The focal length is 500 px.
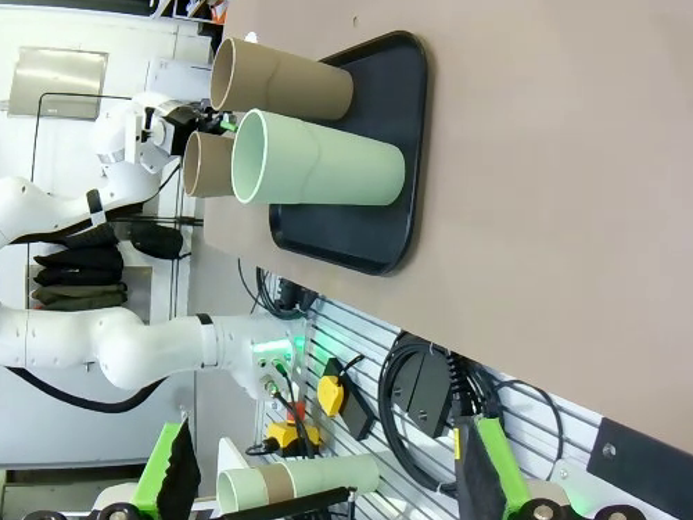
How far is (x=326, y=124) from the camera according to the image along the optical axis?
0.631m

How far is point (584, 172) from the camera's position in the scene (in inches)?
13.04

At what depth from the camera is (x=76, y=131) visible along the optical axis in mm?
3563

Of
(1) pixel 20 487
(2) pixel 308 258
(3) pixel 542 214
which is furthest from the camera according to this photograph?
(1) pixel 20 487

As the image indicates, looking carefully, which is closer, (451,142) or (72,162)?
(451,142)

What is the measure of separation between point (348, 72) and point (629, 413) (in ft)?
1.632

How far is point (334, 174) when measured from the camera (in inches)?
18.19

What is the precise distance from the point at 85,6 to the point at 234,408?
357.3 centimetres

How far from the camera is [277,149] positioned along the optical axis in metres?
0.416

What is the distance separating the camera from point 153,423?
4.128 metres

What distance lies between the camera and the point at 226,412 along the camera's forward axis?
11.912 ft

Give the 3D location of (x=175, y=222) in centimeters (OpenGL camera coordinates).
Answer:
(-143.9, 32.7, -404.5)

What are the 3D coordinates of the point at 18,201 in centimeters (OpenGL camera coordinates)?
(-57.3, 11.1, -74.3)

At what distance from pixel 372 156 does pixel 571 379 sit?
28.0 centimetres

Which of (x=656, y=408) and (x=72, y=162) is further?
(x=72, y=162)

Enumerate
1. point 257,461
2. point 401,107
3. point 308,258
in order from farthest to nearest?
point 257,461 → point 308,258 → point 401,107

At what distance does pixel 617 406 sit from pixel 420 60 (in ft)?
1.191

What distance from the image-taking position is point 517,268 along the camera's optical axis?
383mm

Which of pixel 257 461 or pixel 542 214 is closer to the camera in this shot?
pixel 542 214

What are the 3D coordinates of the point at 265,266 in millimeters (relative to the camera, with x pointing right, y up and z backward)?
(-131, -11, -802)

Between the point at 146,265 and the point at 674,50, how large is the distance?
421.9cm

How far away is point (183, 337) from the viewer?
90.9 cm

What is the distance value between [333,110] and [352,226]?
0.148 metres
